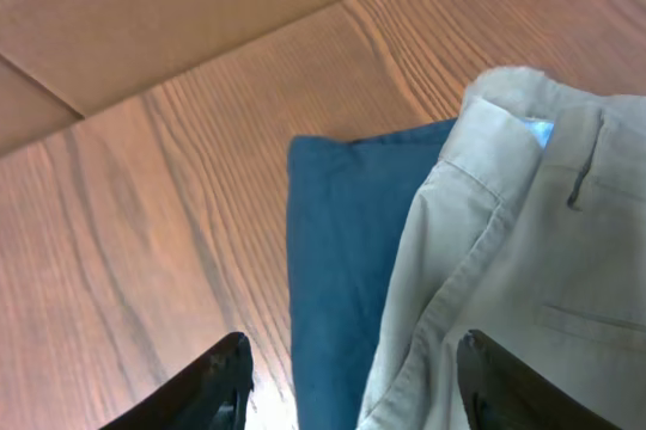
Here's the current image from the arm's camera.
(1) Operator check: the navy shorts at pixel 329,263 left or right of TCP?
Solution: left
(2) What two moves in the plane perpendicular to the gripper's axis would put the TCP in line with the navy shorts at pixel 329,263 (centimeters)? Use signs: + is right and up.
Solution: [-1.8, -7.5]
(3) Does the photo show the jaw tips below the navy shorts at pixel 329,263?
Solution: yes
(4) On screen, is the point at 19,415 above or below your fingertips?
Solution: below
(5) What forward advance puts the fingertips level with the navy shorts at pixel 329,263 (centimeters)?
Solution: 15.5
